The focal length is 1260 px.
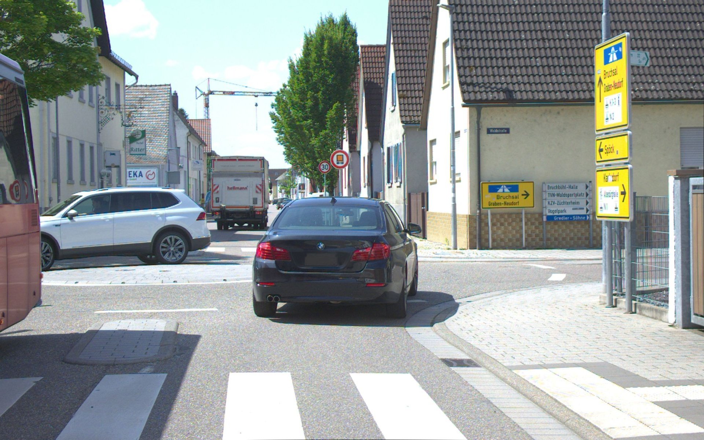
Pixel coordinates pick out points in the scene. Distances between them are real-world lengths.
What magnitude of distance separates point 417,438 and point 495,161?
985 inches

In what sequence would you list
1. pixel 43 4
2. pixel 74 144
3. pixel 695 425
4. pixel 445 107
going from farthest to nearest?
pixel 74 144, pixel 445 107, pixel 43 4, pixel 695 425

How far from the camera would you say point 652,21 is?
3446 centimetres

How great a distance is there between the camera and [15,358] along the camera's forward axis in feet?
39.1

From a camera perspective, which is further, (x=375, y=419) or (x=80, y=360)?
(x=80, y=360)

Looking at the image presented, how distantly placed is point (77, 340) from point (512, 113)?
20.8 meters

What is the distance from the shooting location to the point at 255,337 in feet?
43.5

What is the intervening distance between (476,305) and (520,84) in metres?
16.6

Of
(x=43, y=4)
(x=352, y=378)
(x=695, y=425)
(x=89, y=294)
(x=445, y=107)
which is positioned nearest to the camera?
(x=695, y=425)

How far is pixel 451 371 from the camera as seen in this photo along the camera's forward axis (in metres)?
11.0

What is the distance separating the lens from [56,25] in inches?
1153

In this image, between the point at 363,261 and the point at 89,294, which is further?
the point at 89,294

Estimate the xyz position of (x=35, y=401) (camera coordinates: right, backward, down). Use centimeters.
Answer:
(-231, -925, 136)

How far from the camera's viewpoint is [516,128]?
107ft

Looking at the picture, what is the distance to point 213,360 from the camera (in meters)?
11.4

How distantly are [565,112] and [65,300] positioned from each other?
58.8ft

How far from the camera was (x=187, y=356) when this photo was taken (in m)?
11.8

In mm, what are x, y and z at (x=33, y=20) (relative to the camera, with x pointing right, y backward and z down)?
(-7353, -29178, -4501)

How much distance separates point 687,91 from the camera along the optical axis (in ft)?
107

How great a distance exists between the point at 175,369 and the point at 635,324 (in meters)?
5.71

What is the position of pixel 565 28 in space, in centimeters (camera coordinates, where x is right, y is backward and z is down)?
(589, -3426, -508)

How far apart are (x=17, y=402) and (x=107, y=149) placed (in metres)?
46.7

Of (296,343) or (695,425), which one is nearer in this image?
(695,425)
